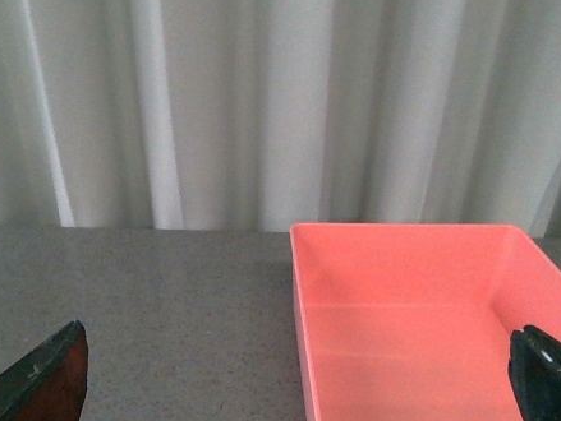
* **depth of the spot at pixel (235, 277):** 616 mm
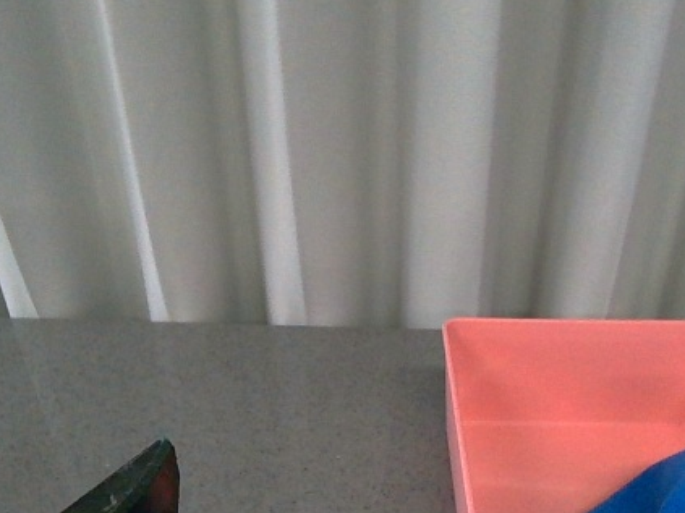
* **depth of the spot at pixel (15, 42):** 648 mm
